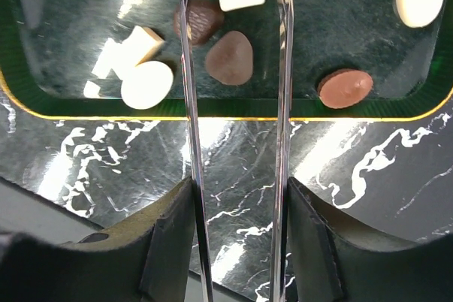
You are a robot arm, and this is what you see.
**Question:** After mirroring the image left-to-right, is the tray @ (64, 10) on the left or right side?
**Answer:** right

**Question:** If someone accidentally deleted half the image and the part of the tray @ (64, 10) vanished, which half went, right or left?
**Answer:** left

